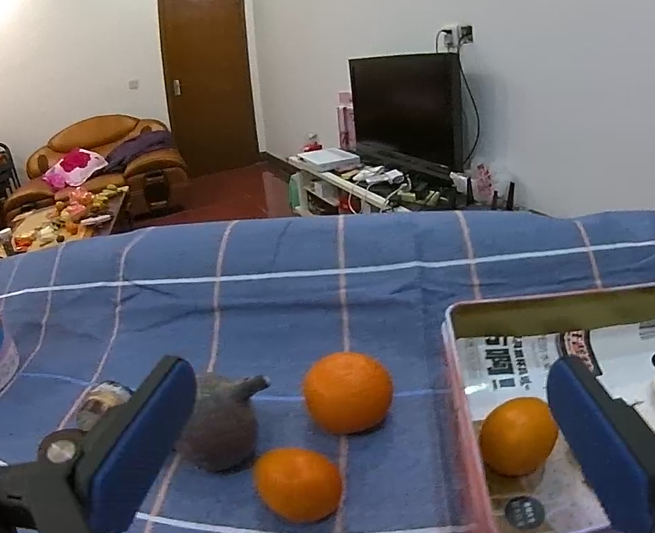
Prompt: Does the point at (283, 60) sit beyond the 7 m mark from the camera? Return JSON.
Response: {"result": false}

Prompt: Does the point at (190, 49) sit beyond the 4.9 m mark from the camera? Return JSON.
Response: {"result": false}

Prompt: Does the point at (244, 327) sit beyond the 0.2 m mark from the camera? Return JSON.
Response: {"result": true}

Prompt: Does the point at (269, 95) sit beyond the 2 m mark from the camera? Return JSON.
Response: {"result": true}

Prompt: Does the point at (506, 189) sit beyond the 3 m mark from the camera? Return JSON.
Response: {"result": false}

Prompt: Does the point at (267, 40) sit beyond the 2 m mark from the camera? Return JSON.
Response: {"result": true}

